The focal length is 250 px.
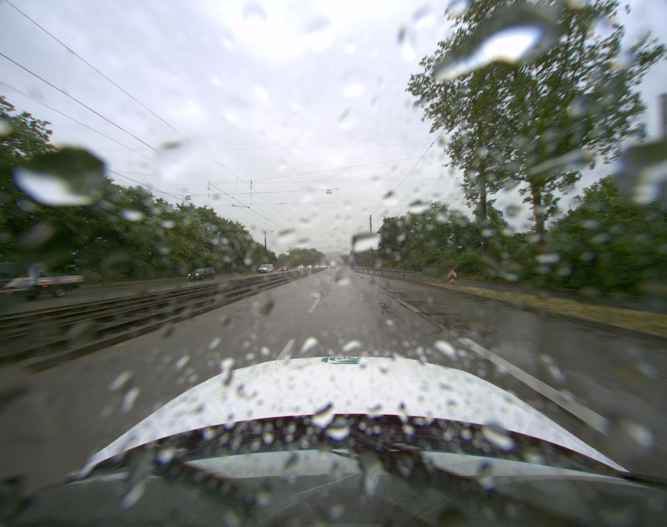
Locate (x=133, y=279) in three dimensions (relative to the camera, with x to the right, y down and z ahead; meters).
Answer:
(-26.09, 2.13, 31.80)

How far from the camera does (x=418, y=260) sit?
29985mm

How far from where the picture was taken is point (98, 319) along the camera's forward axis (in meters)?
7.17

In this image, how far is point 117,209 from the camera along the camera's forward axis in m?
26.7

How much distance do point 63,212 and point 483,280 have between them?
33.2 m

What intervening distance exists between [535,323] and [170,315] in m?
10.4

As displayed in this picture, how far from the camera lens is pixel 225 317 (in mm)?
7373

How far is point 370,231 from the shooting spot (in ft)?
196

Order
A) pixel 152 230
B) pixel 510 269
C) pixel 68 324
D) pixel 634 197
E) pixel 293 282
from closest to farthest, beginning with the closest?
pixel 634 197
pixel 68 324
pixel 510 269
pixel 293 282
pixel 152 230

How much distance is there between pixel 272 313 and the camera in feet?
26.1

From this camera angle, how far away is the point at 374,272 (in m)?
36.7

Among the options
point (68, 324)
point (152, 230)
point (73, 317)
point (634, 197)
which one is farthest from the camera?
point (152, 230)

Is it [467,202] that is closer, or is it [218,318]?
[218,318]

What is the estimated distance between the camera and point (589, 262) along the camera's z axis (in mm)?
11122

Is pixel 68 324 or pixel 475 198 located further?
pixel 475 198

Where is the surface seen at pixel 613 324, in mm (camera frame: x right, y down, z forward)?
(6148, 1379, 5574)

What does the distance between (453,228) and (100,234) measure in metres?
42.0

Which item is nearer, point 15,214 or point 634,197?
point 634,197

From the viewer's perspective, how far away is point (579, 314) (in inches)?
264

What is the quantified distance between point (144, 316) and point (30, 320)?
3.58 m

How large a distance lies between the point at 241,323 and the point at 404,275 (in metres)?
20.3

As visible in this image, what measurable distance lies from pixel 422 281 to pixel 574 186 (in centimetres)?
1145

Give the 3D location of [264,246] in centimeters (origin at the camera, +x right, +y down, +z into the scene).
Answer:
(-2324, -477, 7844)
